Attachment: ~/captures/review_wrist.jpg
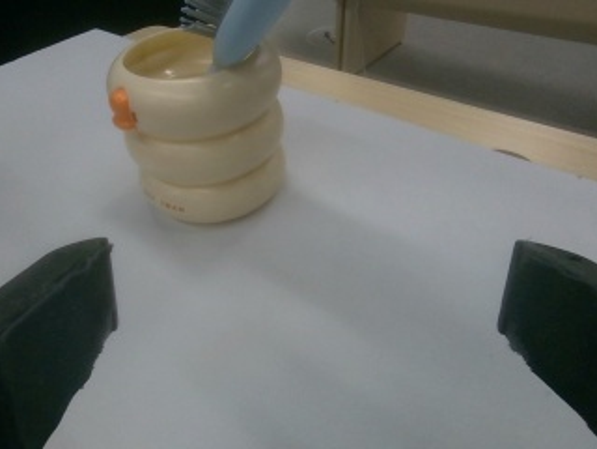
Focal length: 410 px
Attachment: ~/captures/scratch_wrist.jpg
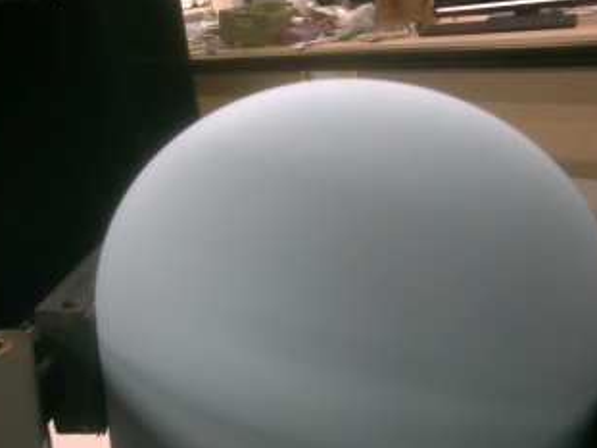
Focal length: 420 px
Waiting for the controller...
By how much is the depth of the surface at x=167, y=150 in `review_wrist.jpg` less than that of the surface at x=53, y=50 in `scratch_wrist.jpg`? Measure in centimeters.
90.2 centimetres

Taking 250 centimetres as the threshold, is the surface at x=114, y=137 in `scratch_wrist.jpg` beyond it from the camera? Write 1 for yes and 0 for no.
0

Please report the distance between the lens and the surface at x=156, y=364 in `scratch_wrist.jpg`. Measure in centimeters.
6.3 centimetres

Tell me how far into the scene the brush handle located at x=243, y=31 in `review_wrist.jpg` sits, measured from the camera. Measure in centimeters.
19.2 centimetres

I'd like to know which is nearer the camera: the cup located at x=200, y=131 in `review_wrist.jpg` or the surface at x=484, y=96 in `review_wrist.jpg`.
the cup located at x=200, y=131 in `review_wrist.jpg`

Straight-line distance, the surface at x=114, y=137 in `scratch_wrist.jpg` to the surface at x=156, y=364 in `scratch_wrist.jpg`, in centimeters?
143.0 centimetres

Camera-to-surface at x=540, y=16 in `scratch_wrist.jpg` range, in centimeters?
144.6 centimetres

